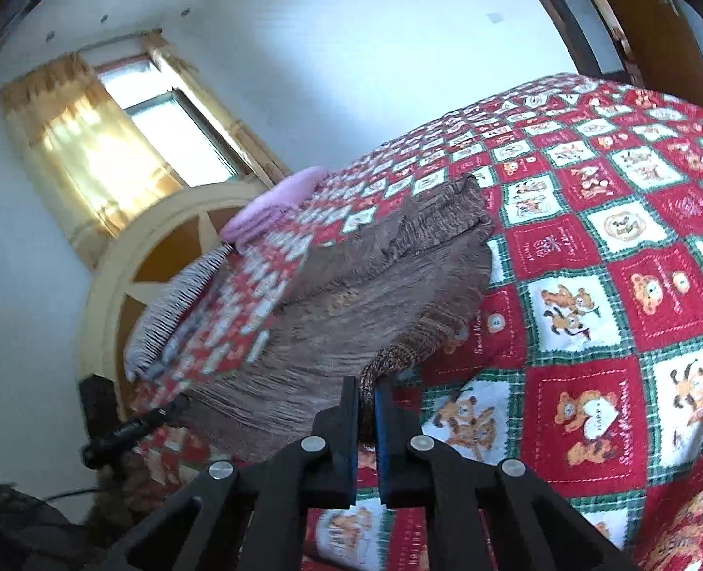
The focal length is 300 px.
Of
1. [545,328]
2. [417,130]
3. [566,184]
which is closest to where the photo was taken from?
[545,328]

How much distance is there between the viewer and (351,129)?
2174mm

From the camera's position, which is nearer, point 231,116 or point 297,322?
point 297,322

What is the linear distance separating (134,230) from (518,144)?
1.579m

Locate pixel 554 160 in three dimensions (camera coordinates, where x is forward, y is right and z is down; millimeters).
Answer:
(390, 343, -222)

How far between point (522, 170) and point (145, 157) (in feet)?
6.013

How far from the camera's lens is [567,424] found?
0.491 ft

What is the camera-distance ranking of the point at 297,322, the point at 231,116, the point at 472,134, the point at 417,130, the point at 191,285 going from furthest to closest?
the point at 231,116, the point at 417,130, the point at 191,285, the point at 472,134, the point at 297,322

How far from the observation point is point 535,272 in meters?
0.258

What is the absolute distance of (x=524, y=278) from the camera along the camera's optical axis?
262 mm

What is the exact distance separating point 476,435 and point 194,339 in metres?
0.897

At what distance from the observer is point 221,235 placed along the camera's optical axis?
5.090 feet

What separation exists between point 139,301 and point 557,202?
1.520 m

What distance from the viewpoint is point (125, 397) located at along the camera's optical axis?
0.952 m

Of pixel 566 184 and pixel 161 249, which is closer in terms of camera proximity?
pixel 566 184

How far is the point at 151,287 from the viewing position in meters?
1.207

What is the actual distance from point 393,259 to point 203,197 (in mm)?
1548

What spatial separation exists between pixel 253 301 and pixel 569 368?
724 mm

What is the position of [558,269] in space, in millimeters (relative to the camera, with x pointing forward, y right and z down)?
(238, 200, -19)

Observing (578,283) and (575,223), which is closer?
(578,283)

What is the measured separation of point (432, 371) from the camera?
10.00 inches

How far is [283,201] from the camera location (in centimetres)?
134.6

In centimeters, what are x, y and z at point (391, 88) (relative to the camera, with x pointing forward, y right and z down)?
(189.7, 28.9, -151.5)
